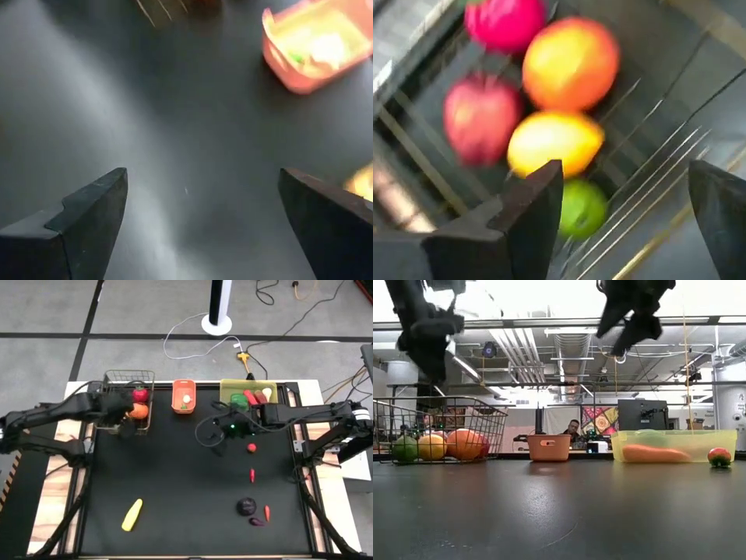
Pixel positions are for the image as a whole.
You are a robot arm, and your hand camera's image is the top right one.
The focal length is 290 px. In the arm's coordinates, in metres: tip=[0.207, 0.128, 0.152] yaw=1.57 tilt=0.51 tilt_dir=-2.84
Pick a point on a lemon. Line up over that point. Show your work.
Lemon: pixel (555, 141)
Where the gripper would land: (641, 164)
Gap right in the image ≈ -0.064 m
Gap up in the image ≈ 0.019 m
Image right, in the arm's axes = (cos(yaw), sin(yaw)) = (cos(1.57), sin(1.57)) = (0.001, 1.000)
Image up, in the arm's axes = (-sin(yaw), cos(yaw)) = (-1.000, 0.001)
Move = gap right · image right + gap up · image up = -0.064 · (0.001, 1.000) + 0.019 · (-1.000, 0.001) = (-0.019, -0.064) m
New position = tip + move = (0.207, 0.128) + (-0.019, -0.064) = (0.188, 0.064) m
Distance to move = √((-0.019)² + (-0.064)²) = 0.067 m
Already lined up (within 0.02 m)? 0.067 ≥ 0.02, so no
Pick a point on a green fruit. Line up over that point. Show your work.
Green fruit: pixel (582, 208)
Where the gripper would land: (641, 164)
Gap right in the image ≈ -0.044 m
Gap up in the image ≈ -0.033 m
Image right, in the arm's axes = (cos(yaw), sin(yaw)) = (cos(1.57), sin(1.57)) = (0.001, 1.000)
Image up, in the arm's axes = (-sin(yaw), cos(yaw)) = (-1.000, 0.001)
Move = gap right · image right + gap up · image up = -0.044 · (0.001, 1.000) + (-0.033) · (-1.000, 0.001) = (0.033, -0.044) m
New position = tip + move = (0.207, 0.128) + (0.033, -0.044) = (0.240, 0.084) m
Distance to move = √(0.033² + (-0.044)²) = 0.055 m
Already lined up (within 0.02 m)? 0.055 ≥ 0.02, so no
